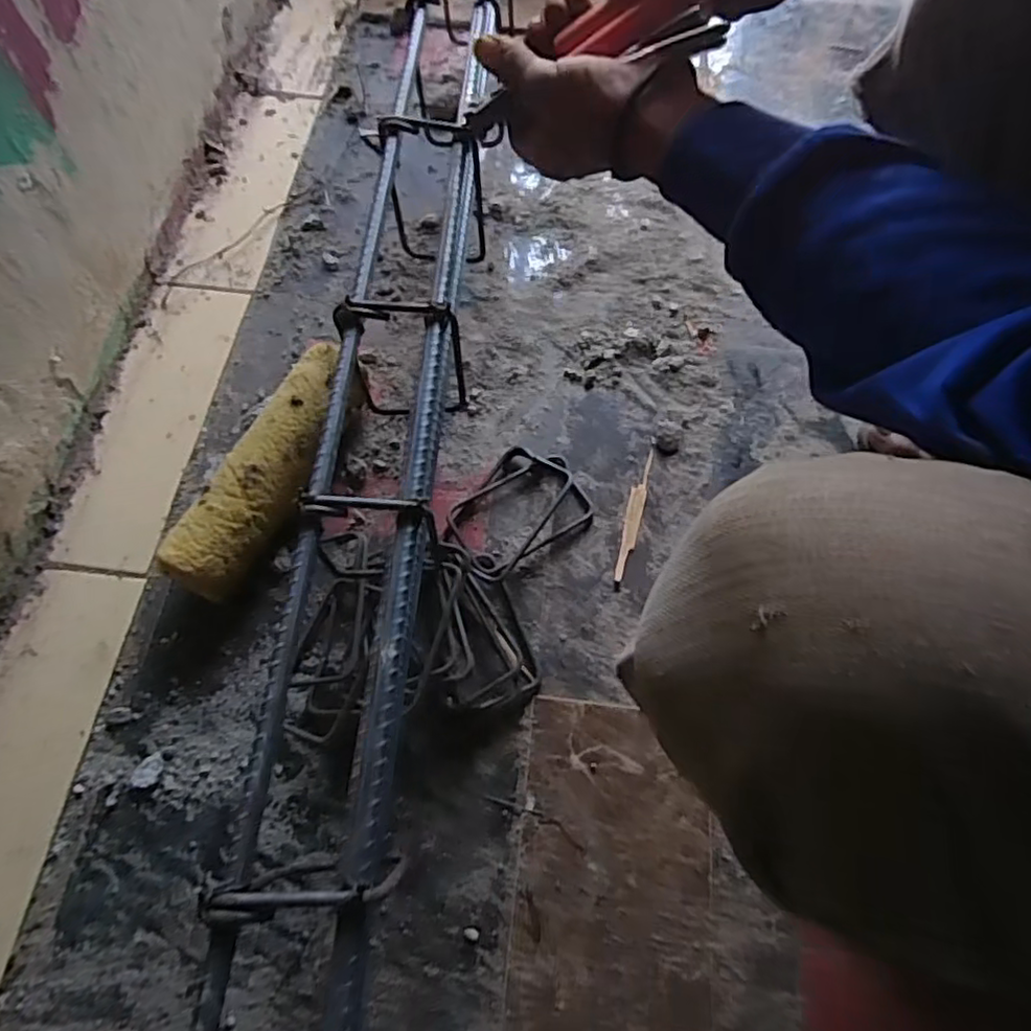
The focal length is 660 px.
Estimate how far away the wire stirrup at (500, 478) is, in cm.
55.3
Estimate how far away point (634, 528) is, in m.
0.567
